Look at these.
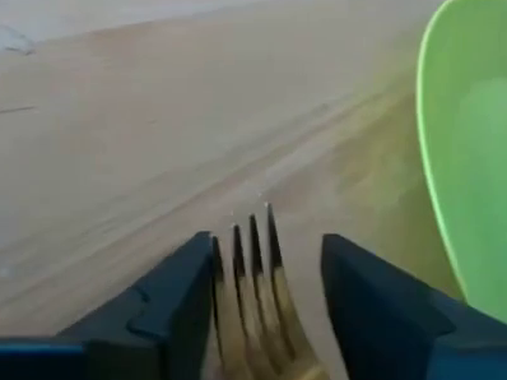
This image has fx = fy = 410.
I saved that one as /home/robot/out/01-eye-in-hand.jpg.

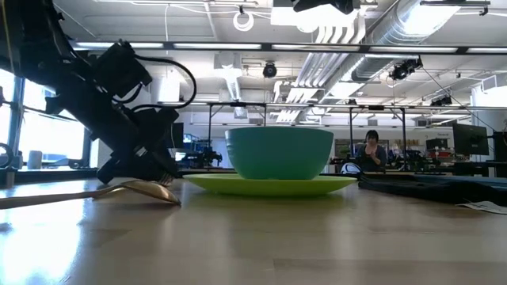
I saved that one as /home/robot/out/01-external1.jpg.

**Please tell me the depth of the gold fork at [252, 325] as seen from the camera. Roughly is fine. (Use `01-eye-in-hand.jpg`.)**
10cm

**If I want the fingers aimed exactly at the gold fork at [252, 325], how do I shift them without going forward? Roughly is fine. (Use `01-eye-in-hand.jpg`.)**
left 1cm, then down 1cm

